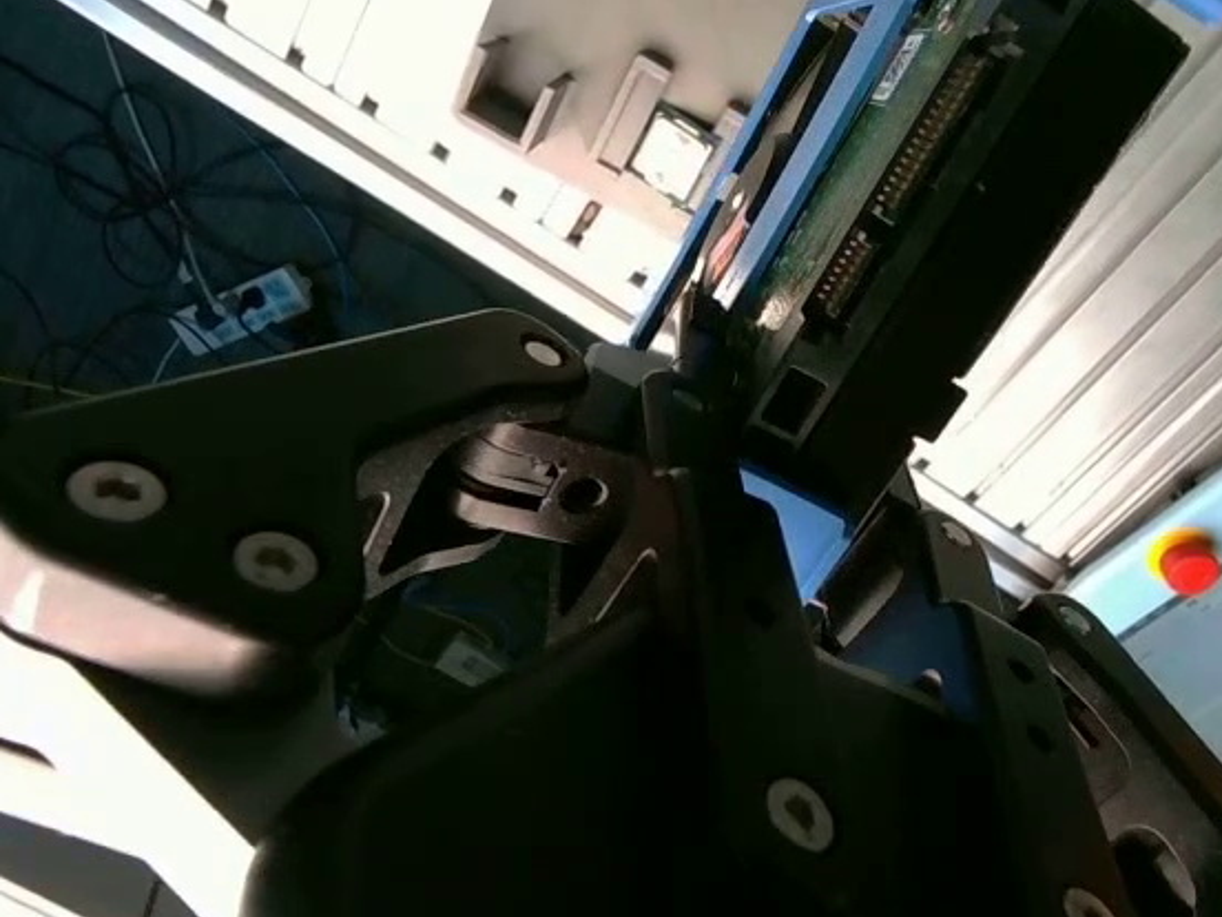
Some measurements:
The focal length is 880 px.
When the red button seen at column 1189, row 563 is spotted after the disk during a straight side-to-side glance across the photo, toward which side, left or right, is the glance moving?

right

Assuming grippers parked at each side edge of the image and the closer one picks things up, will the left gripper pick up the red button seen at column 1189, row 563?

no

For a time-of-flight sensor at the lens, would the red button seen at column 1189, row 563 or the disk return its echo earlier? Answer the disk or the red button seen at column 1189, row 563.

the disk

Considering only the red button seen at column 1189, row 563 and the disk, is the red button seen at column 1189, row 563 in the foreground or the background?

the background

